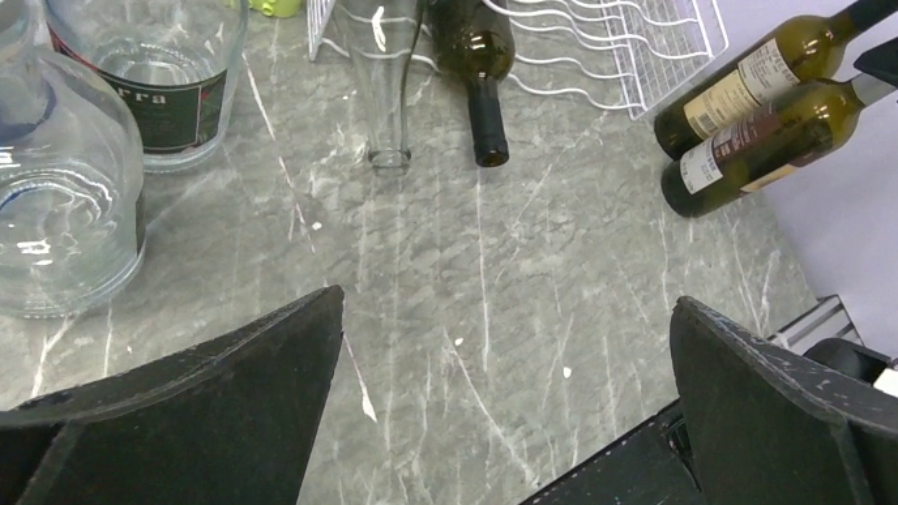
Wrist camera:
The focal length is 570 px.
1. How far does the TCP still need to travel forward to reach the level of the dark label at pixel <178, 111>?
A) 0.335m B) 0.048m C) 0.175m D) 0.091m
C
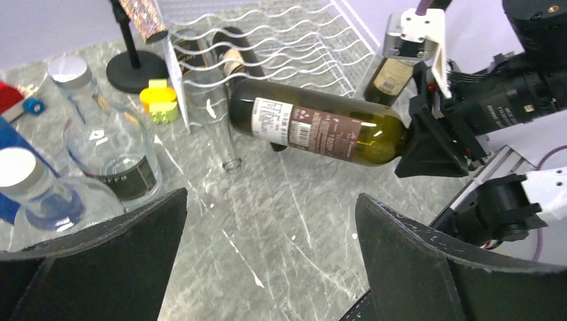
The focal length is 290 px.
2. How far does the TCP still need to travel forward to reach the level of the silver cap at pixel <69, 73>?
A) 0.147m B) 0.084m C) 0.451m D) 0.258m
A
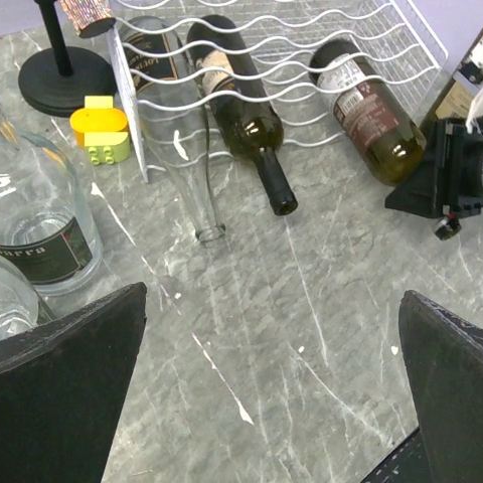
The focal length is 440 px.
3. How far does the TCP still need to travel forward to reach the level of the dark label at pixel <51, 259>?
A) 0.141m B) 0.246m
A
